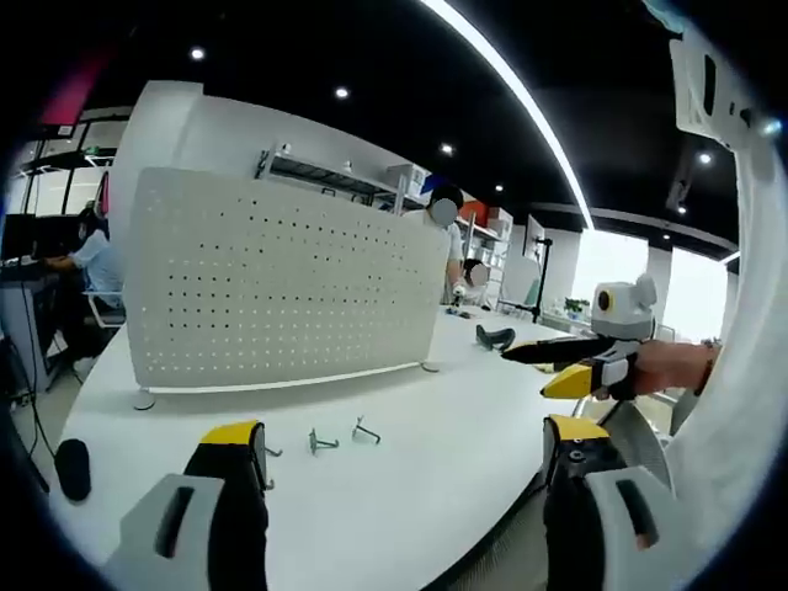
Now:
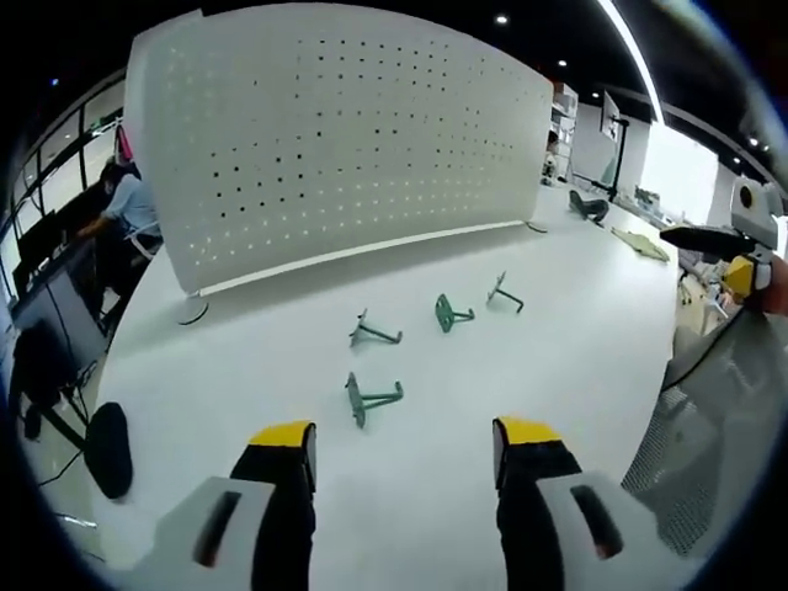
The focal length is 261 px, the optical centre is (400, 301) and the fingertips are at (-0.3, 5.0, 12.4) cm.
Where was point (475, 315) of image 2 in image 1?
[339, 445]
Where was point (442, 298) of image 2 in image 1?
[313, 430]
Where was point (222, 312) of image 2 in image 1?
[164, 410]
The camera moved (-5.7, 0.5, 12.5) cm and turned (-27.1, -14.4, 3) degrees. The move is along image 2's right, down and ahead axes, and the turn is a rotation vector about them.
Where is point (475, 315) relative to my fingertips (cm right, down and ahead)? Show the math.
In image 1: (339, 445)
Lens distortion: too large to triangulate
Depth by eye ≈ 28.1 cm
Right of the camera ≈ 8.4 cm
Down from the camera ≈ 1.6 cm
From the fingertips = (right, down, depth) - fingertips = (8.4, 1.6, 28.1) - (-0.3, 5.0, 12.4) = (8.7, -3.4, 15.7) cm
If I closed now, would that point be between the fingertips? no
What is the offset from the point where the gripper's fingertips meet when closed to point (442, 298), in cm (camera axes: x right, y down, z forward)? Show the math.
In image 1: (313, 430)
Lens distortion: too large to triangulate
Depth by eye ≈ 26.9 cm
Right of the camera = (x - centre x) * depth / focal length = (442 - 400) * 26.9 / 261 = 4.3 cm
Down from the camera = (y - centre y) * depth / focal length = (298 - 301) * 26.9 / 261 = -0.3 cm
From the fingertips = (right, down, depth) - fingertips = (4.3, -0.3, 26.9) - (-0.3, 5.0, 12.4) = (4.6, -5.3, 14.5) cm
If I closed now, would that point be between the fingertips? no
